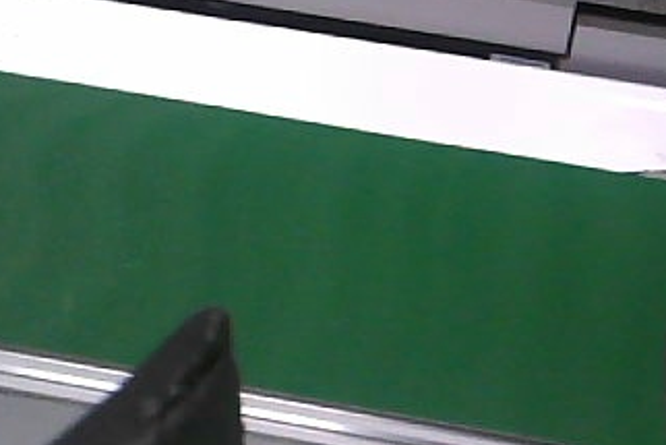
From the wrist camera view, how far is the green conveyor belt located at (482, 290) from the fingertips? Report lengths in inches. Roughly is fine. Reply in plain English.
My estimate: 11 inches.
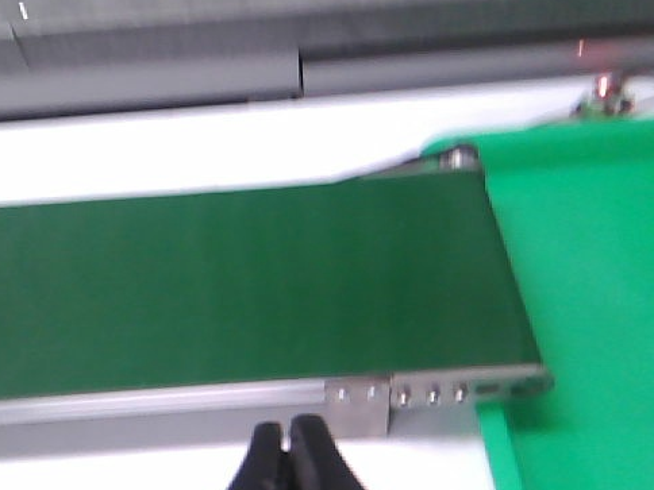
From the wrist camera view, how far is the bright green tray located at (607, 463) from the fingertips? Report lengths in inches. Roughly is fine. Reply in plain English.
My estimate: 12 inches.
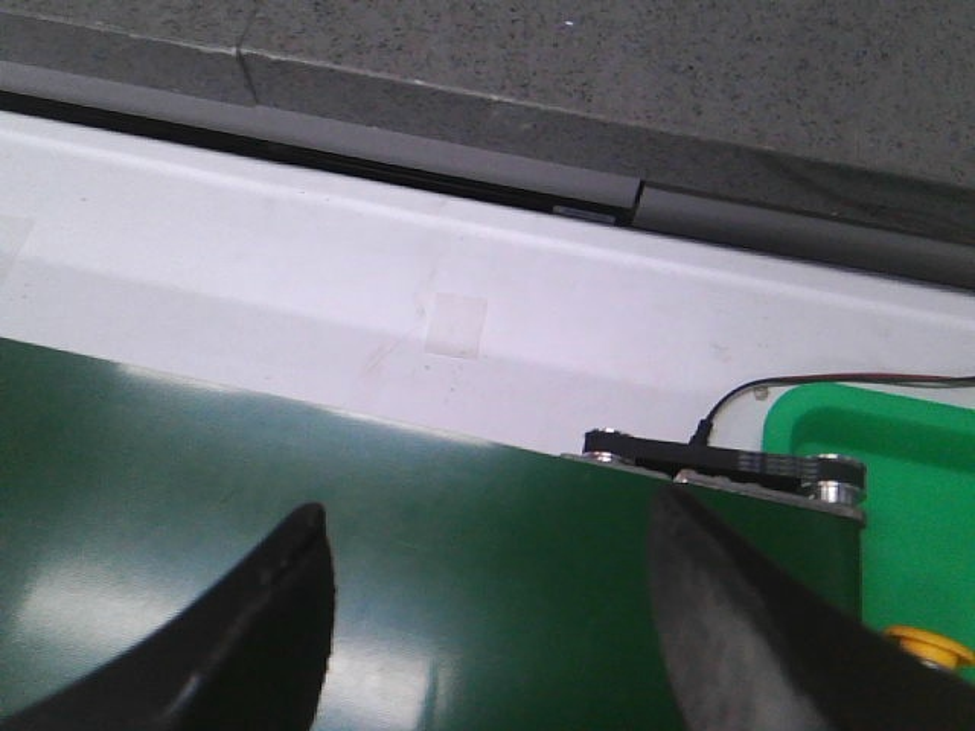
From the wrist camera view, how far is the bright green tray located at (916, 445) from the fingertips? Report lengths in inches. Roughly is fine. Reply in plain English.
My estimate: 13 inches.
